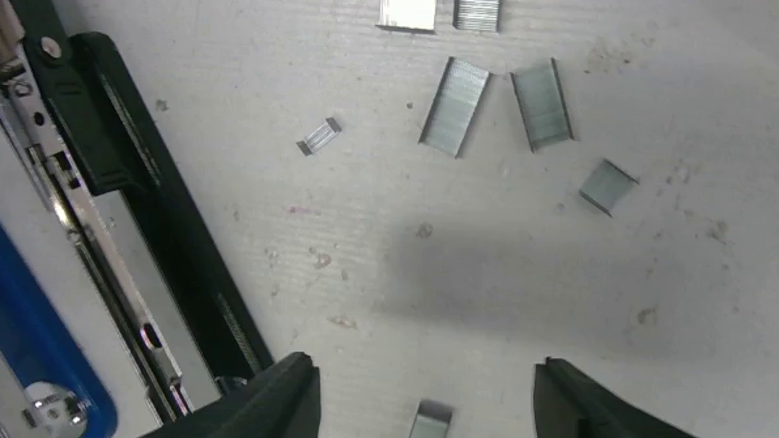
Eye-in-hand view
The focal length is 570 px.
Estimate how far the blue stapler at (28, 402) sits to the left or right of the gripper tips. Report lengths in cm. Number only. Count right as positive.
-14.8

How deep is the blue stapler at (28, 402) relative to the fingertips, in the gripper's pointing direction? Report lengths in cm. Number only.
2.2

